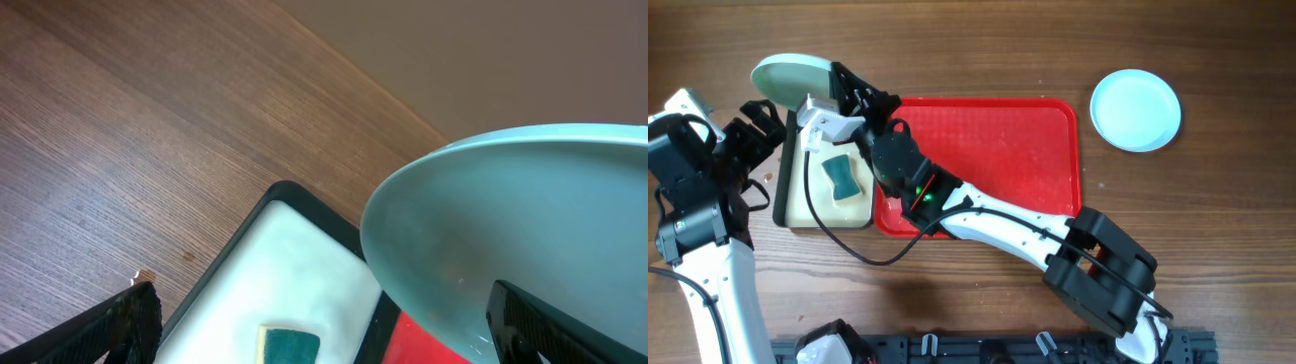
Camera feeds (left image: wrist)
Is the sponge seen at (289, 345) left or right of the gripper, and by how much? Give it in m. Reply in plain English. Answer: The lateral offset of the sponge seen at (289, 345) from the gripper fingertips is 0.031 meters to the left.
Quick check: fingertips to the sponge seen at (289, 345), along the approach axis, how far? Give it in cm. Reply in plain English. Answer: The forward distance from the fingertips along the approach axis to the sponge seen at (289, 345) is 12.7 centimeters.
